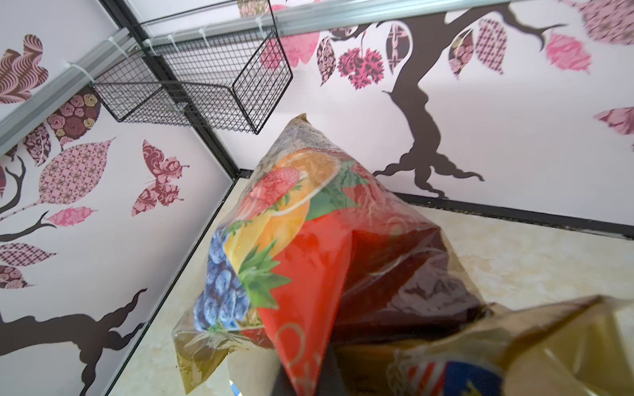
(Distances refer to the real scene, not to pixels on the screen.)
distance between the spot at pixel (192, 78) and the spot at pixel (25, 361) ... 610 mm
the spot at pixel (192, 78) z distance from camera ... 603 mm
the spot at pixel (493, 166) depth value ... 546 mm
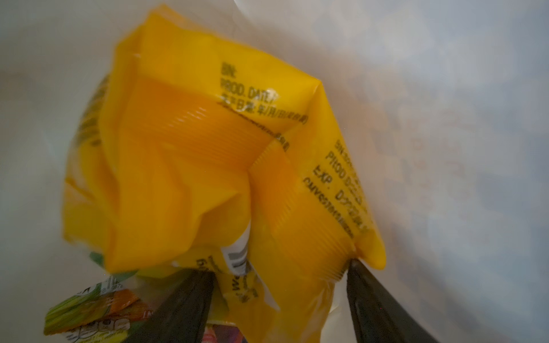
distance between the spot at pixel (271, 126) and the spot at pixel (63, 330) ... 171 mm
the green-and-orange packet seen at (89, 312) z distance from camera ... 120 mm
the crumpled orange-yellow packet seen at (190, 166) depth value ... 59 mm
